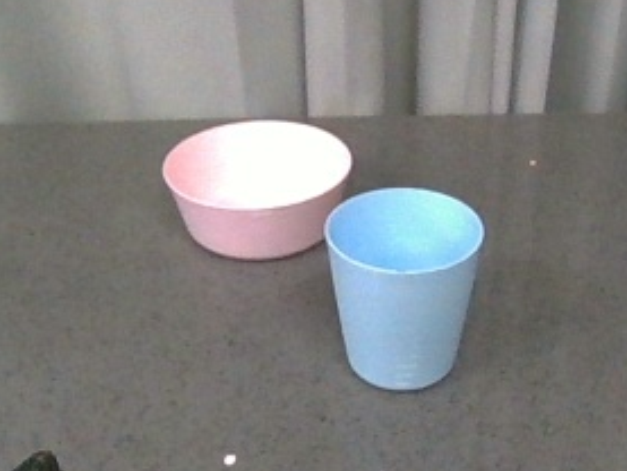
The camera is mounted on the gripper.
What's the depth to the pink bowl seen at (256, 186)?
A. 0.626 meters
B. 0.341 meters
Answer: A
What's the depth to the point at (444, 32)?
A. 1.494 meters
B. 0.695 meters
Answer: B
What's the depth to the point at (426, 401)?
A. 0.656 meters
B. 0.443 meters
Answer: B
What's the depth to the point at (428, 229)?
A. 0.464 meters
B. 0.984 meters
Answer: A
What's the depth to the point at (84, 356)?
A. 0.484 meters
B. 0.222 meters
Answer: A
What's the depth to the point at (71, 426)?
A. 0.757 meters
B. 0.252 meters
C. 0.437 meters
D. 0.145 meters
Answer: C
